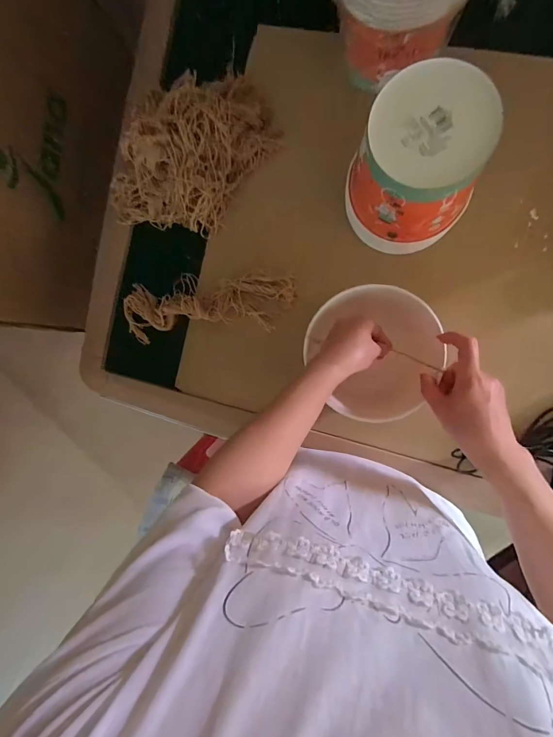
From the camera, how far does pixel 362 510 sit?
357mm

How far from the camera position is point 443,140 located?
37.5cm

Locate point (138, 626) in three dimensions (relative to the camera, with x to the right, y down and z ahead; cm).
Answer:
(-8.4, 15.7, 22.1)

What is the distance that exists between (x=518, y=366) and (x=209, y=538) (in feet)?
1.65

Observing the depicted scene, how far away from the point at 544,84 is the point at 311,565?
0.64 metres

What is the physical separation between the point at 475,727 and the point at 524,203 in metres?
0.59

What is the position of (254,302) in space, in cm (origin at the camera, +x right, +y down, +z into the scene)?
(-3.5, -10.4, 57.7)

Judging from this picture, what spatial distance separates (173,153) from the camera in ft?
1.66

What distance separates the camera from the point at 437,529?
33.9 centimetres

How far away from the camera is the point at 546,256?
526 millimetres

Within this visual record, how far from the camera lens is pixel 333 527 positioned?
1.022 ft

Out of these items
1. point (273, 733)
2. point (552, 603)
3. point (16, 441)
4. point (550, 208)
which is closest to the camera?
point (273, 733)

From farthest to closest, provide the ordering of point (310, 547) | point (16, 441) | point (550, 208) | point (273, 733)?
point (16, 441)
point (550, 208)
point (310, 547)
point (273, 733)

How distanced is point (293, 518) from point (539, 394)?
436 millimetres

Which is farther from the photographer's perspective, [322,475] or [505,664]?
[322,475]

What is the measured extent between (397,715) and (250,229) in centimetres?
57.1

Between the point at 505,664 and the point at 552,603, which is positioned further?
the point at 552,603

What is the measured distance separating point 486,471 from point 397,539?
121mm

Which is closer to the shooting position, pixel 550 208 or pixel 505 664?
pixel 505 664

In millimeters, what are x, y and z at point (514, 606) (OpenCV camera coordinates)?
(174, 173, 265)

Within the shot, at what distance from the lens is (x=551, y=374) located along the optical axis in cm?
52.6

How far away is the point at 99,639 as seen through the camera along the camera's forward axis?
0.700 feet

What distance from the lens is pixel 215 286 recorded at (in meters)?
0.57
